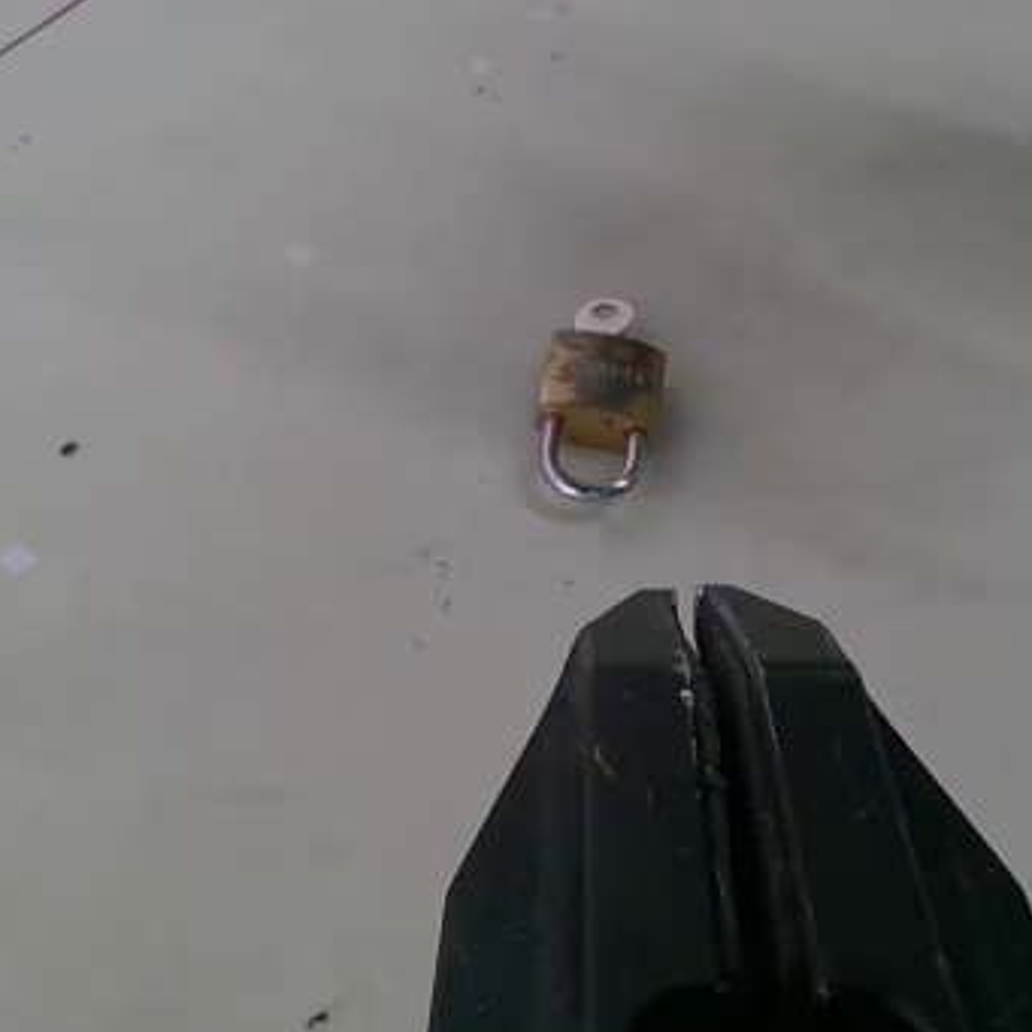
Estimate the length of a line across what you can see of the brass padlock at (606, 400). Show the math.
Real size ≈ 2.3 cm
Edges: (538, 393), (659, 406)
Size in the image = √((659 - 538)² + (406 - 393)²) = 122 px
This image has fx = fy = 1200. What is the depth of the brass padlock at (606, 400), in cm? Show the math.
Distance = focal length · real size / size in the image = 1200 · 2.3 / 122 = 22.6 cm
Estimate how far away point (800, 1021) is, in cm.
5.9
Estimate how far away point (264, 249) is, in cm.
25.4
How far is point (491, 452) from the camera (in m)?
0.228
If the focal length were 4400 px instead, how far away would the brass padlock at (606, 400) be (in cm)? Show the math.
Distance = focal length · real size / size in the image = 4400 · 2.3 / 122 = 83.0 cm
